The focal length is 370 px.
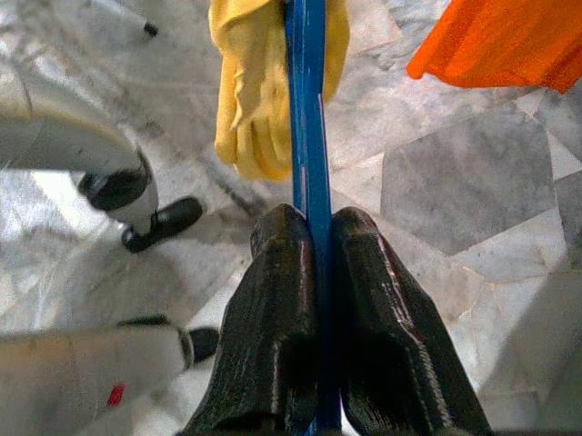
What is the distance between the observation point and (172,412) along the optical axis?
0.71 m

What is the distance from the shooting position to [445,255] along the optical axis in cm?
81.9

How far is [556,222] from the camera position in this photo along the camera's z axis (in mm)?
863

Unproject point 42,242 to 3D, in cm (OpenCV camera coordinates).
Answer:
(-53.6, 6.3, 78.2)

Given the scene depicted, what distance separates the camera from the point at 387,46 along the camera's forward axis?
3.206 feet

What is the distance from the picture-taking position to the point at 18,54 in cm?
91.0

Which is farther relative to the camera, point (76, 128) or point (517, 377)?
point (517, 377)

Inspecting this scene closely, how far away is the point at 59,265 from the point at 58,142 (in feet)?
1.74

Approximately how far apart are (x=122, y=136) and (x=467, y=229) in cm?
74.0

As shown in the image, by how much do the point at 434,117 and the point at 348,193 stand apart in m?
0.31

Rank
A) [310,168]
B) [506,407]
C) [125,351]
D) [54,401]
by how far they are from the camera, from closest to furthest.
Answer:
[310,168]
[54,401]
[125,351]
[506,407]

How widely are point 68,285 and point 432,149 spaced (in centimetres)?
87.4

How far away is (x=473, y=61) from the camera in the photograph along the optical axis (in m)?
0.72

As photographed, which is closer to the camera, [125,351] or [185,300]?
[125,351]

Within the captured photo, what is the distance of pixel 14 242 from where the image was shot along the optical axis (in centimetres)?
78.1

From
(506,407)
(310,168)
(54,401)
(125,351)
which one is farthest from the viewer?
(506,407)

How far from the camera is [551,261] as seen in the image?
2.742ft

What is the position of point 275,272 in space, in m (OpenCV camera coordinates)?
(-0.003, 0.011, 0.066)

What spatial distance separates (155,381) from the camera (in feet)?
1.14

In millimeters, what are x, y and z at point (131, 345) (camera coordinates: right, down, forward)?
(-141, 116, 320)

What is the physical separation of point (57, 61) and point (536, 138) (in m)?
1.22

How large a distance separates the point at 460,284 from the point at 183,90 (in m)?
0.79
